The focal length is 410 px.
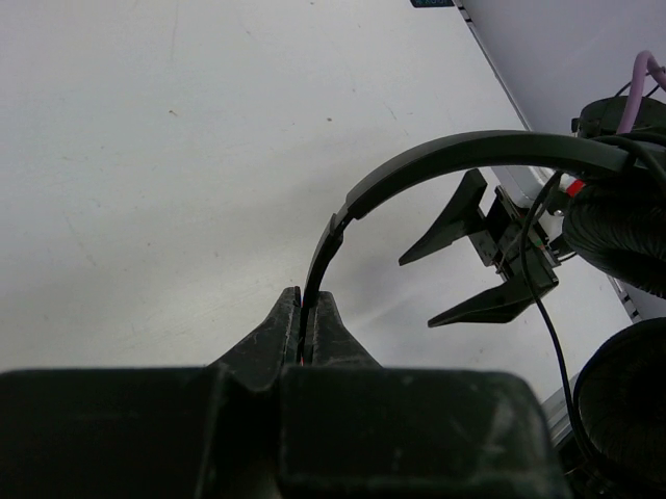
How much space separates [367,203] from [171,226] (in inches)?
14.51

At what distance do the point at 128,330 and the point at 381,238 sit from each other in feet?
1.042

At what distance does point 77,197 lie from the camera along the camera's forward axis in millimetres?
410

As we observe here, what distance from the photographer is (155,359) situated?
0.396 metres

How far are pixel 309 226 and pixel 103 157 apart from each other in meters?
0.239

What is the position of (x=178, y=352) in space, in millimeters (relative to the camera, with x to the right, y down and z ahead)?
(-146, 99, 405)

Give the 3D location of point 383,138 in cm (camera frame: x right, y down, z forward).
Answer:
(8.5, -16.7, 59.4)

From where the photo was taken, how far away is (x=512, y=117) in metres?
0.731

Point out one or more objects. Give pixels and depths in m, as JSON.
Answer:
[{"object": "thin headband", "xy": [468, 154], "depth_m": 0.108}]

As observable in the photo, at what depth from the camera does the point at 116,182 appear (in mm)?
429

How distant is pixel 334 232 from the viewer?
12.1cm

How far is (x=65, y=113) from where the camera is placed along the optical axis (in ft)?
1.406

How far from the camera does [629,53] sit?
2.082 feet

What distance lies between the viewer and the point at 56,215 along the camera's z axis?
0.398 metres

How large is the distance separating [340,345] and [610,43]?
80.4 centimetres

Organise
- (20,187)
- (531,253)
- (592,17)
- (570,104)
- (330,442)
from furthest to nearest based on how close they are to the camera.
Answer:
(570,104) → (592,17) → (20,187) → (531,253) → (330,442)

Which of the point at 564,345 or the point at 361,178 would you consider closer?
the point at 361,178

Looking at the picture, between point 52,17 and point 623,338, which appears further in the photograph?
point 52,17
